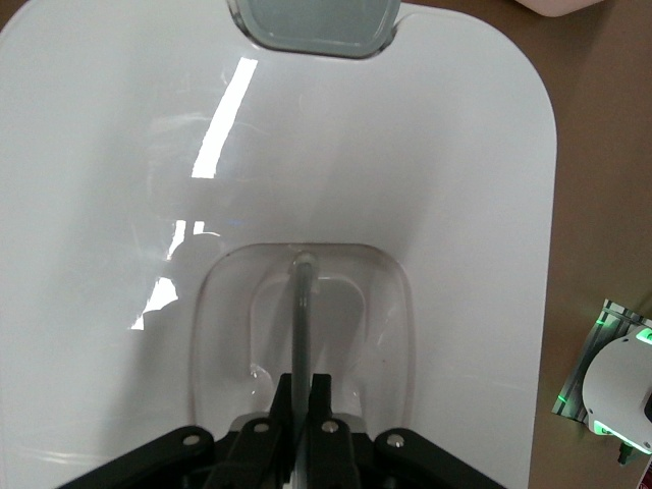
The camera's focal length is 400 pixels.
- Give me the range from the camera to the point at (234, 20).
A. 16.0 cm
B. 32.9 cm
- A.
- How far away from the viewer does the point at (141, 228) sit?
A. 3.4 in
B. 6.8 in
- B.
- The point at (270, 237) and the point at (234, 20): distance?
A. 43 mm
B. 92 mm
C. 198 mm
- B.
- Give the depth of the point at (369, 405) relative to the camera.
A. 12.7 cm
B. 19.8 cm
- B.
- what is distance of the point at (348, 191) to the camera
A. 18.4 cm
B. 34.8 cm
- A.
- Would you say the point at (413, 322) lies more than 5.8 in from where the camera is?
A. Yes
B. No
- A.
